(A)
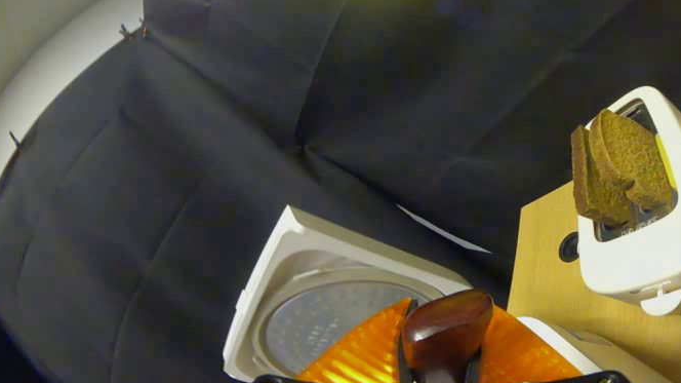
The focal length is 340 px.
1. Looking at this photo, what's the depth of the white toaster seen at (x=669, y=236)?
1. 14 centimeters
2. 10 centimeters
1
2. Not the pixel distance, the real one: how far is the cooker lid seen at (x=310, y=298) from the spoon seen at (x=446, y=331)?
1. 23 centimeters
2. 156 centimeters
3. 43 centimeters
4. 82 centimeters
1
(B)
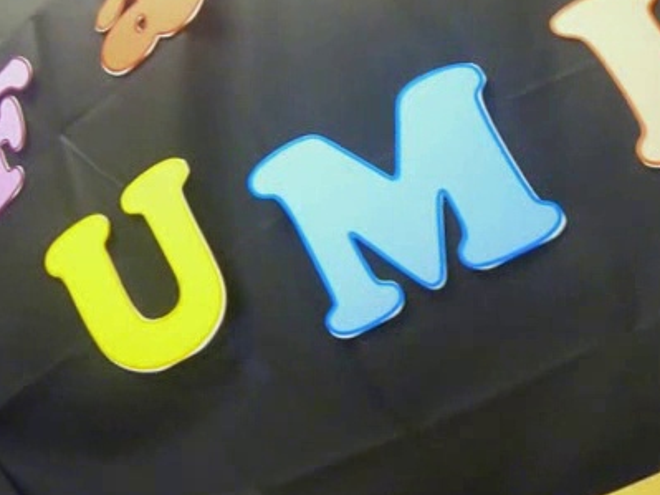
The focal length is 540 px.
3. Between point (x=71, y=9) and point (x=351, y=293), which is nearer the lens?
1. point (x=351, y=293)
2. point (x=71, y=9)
1
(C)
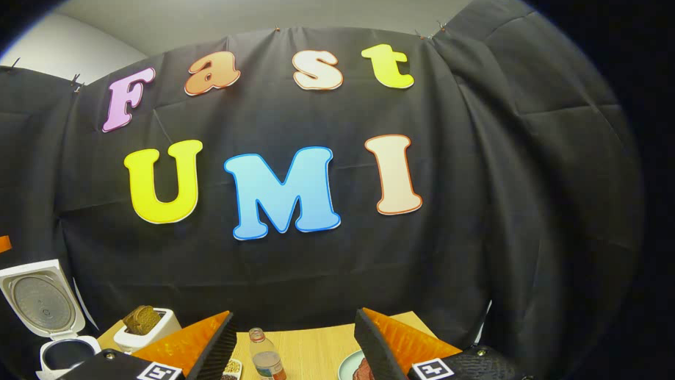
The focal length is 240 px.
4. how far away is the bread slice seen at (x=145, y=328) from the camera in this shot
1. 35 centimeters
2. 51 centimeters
1
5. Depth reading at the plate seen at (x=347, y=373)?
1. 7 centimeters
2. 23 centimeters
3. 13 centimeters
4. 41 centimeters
4
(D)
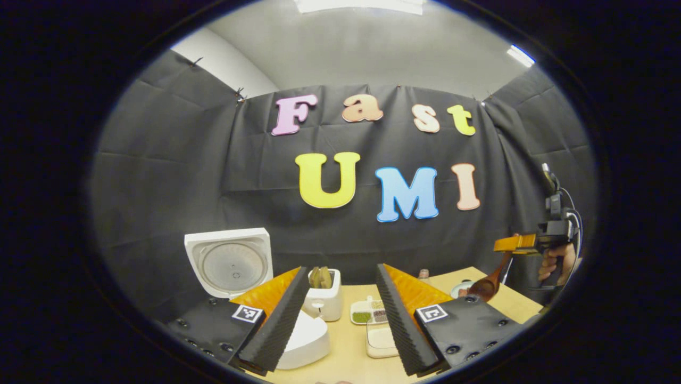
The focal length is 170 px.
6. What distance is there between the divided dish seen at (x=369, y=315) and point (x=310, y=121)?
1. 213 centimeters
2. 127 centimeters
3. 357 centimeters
2
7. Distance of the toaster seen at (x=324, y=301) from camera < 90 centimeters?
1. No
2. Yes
2
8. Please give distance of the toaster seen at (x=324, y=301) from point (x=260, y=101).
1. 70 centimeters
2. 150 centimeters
2
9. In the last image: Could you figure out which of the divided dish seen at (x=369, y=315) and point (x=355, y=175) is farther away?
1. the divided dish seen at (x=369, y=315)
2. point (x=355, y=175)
2
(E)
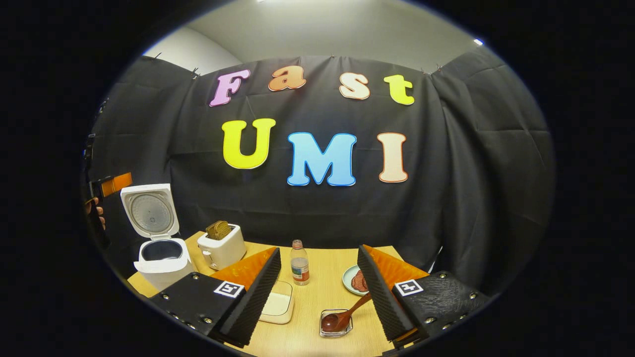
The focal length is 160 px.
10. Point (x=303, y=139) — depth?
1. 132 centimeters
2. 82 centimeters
2
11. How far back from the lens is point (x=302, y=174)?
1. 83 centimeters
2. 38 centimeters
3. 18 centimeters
1
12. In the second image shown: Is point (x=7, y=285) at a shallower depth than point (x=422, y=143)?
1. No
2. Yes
1
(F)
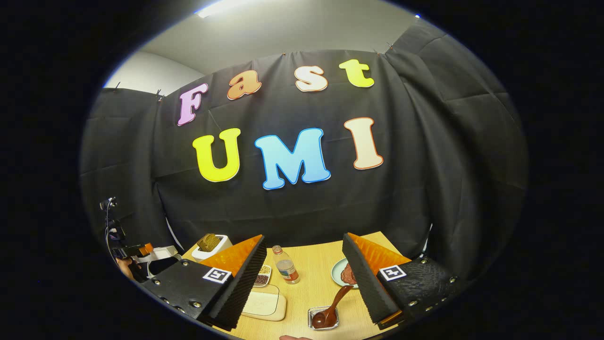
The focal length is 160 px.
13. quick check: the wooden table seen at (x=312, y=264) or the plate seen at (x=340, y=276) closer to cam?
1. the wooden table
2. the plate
2
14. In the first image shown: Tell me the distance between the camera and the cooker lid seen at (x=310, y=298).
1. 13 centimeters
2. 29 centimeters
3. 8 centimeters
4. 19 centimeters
2
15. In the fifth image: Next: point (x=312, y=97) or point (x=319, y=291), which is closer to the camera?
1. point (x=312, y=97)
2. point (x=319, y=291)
2
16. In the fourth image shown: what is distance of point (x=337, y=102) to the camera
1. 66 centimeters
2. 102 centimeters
2
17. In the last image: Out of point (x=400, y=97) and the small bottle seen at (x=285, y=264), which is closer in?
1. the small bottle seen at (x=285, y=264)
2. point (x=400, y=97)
1
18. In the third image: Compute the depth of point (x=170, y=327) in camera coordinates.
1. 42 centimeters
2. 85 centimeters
1
